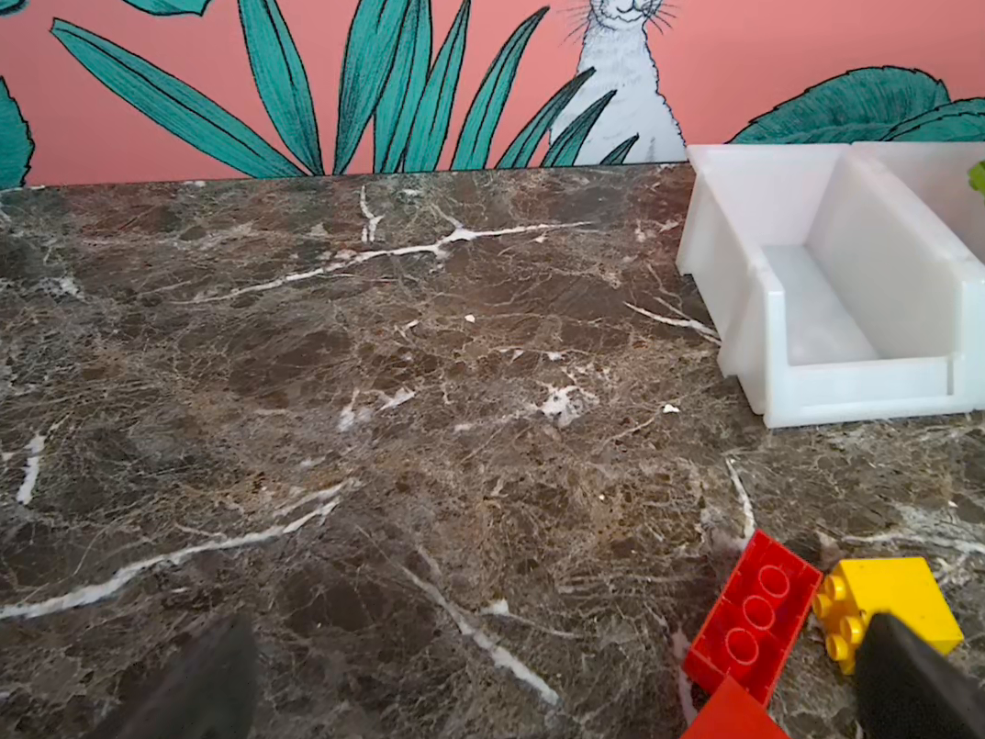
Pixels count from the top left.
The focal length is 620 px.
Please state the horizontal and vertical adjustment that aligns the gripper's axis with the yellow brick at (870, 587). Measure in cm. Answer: Right: 13.2 cm, down: 12.8 cm.
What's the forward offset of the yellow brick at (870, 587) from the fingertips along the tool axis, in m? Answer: About 0.115 m.
